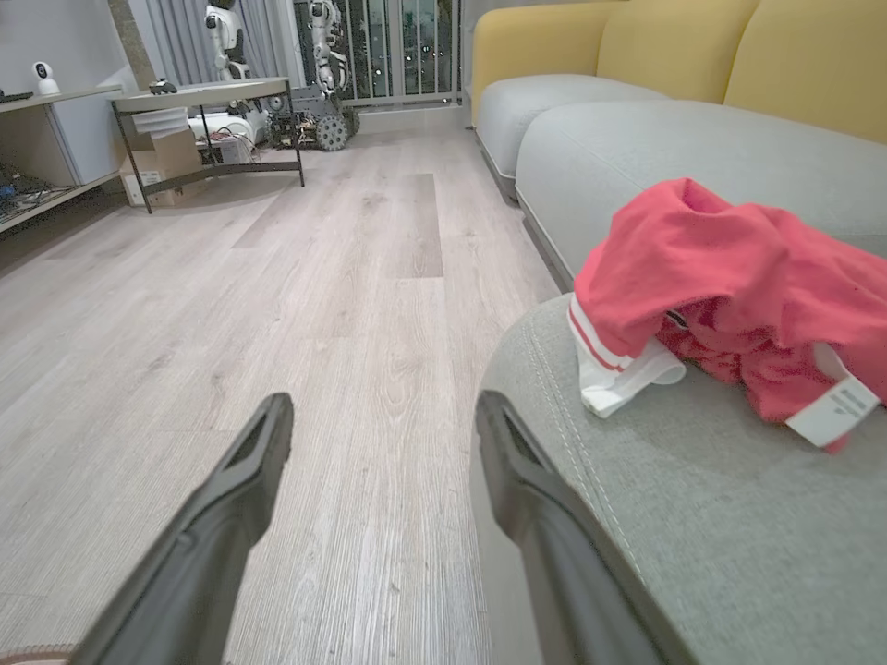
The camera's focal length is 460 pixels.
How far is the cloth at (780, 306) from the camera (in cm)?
26.2
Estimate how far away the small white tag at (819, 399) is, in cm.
21.9
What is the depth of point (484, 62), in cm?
257.3
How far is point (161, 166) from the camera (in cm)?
213.7
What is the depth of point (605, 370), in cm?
31.3
